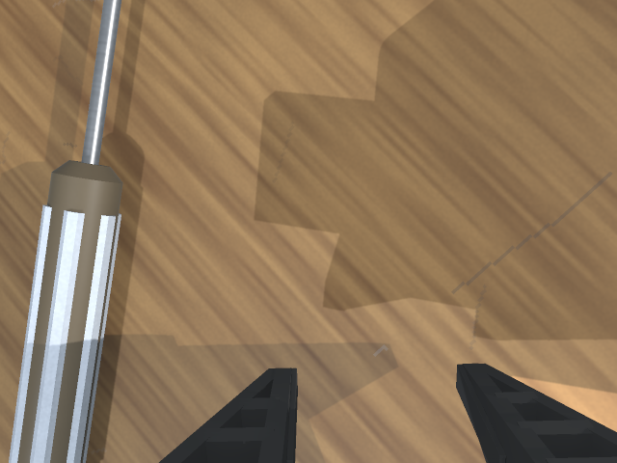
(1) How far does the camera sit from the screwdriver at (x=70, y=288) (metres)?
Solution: roughly 0.118 metres
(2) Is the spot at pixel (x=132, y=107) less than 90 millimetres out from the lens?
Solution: no
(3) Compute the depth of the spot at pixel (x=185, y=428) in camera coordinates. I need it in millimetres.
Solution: roughly 127 millimetres
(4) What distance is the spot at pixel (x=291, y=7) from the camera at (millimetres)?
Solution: roughly 118 millimetres
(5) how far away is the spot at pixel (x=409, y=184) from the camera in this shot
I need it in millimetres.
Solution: roughly 113 millimetres
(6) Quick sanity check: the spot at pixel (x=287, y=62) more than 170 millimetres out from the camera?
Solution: no
